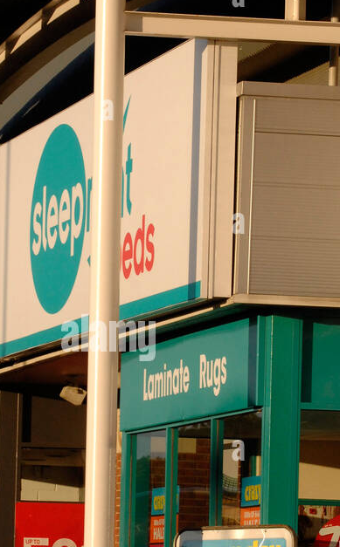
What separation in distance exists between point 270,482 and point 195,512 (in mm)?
1595

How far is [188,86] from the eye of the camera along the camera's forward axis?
14997mm

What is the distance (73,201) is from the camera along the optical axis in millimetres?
16948

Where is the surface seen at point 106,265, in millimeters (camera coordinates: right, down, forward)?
(-467, -58, 14048)

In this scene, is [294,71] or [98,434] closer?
[98,434]

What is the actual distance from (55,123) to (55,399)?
407 cm

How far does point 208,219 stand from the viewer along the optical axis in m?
14.6

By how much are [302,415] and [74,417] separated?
6213 mm

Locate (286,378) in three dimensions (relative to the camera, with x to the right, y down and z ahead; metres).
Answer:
(0.89, 0.80, 14.60)

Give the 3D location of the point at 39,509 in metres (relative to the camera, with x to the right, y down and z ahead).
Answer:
(-1.37, 2.48, 20.03)

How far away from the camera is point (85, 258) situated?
16501 mm

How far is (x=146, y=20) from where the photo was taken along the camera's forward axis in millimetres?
14763

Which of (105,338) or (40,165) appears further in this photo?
(40,165)

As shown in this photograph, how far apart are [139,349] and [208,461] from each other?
1.72m

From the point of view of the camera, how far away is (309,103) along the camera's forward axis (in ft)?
48.5

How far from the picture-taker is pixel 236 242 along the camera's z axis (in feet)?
47.8

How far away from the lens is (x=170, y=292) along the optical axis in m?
15.0

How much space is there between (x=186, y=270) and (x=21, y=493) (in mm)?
6193

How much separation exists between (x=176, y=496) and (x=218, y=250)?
2.67m

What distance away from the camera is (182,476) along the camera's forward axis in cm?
1619

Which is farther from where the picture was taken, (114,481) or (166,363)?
(166,363)
